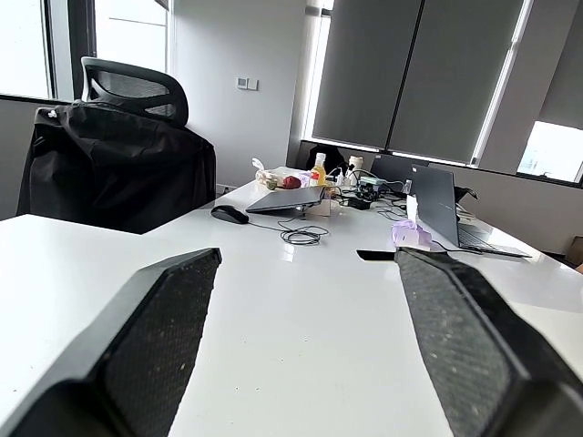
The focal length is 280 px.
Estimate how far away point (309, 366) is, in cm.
31.7
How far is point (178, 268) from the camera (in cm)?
7.3
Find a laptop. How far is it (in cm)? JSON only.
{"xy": [286, 202], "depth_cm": 87.2}
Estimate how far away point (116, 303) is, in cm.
6.1
